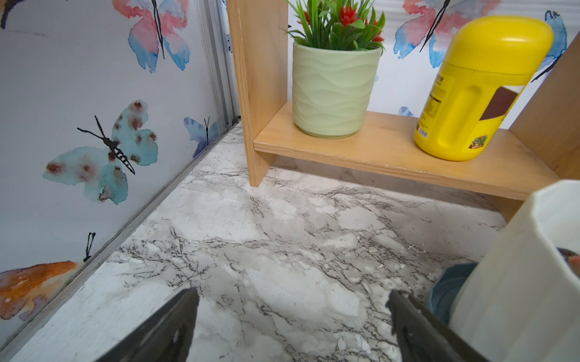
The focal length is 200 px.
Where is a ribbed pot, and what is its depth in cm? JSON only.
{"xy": [333, 76], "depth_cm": 21.2}
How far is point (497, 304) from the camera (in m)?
0.113
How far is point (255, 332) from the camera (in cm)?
17.1
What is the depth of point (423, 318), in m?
0.070
